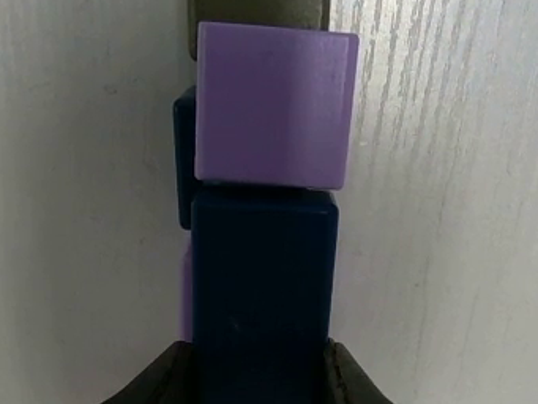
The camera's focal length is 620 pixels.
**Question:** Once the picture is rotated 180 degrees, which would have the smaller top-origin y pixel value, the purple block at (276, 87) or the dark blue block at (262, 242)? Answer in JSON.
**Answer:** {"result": "the dark blue block"}

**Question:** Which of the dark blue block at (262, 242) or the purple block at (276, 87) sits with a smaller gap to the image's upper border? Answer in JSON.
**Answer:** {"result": "the purple block"}

